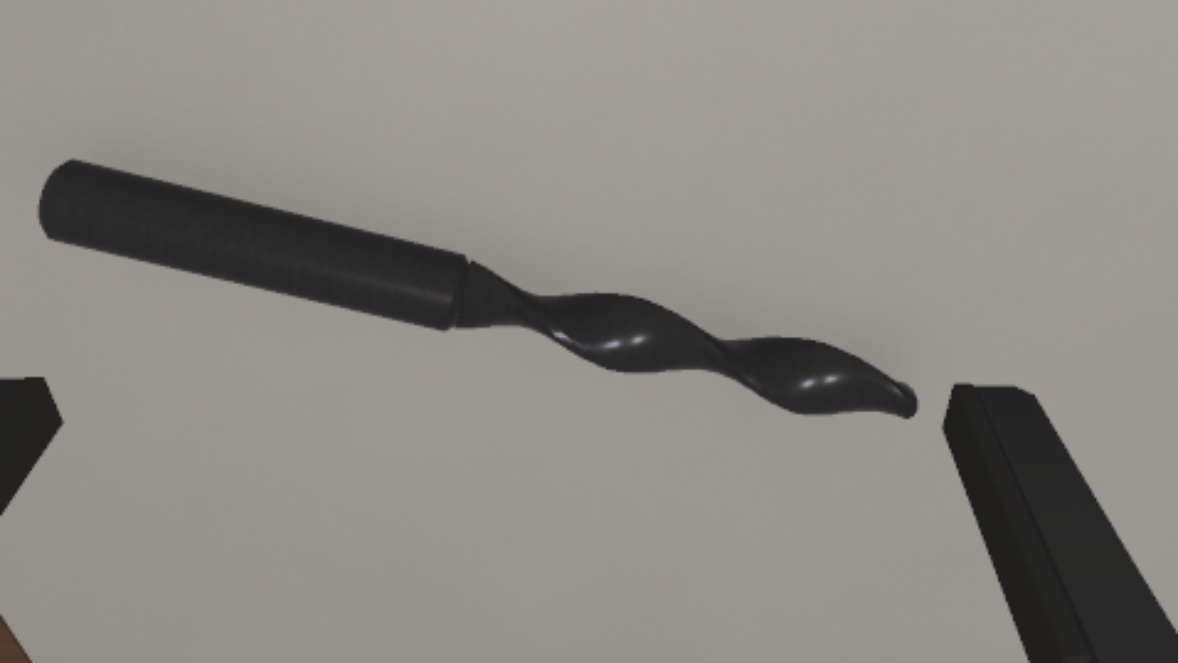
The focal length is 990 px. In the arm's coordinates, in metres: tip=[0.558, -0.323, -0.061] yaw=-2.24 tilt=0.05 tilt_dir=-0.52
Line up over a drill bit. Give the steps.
Drill bit: pixel (434, 289)
Where the gripper would land: (519, 308)
Gap right in the picture: about -0.008 m
Gap up in the picture: about 0.002 m
Picture right, in the arm's axes = (cos(yaw), sin(yaw)) = (cos(-2.24), sin(-2.24)) = (-0.620, -0.784)
Picture up, in the arm's axes = (-sin(yaw), cos(yaw)) = (0.784, -0.620)
Move = gap right * picture right + gap up * picture up = -0.008 * (-0.620, -0.784) + 0.002 * (0.784, -0.620) = (0.007, 0.005) m
New position = tip + move = (0.558, -0.323) + (0.007, 0.005) = (0.565, -0.318) m
Distance to move = sqrt(0.007^2 + 0.005^2) = 0.009 m
Already lined up (within 0.02 m)? 0.009 < 0.02, so yes
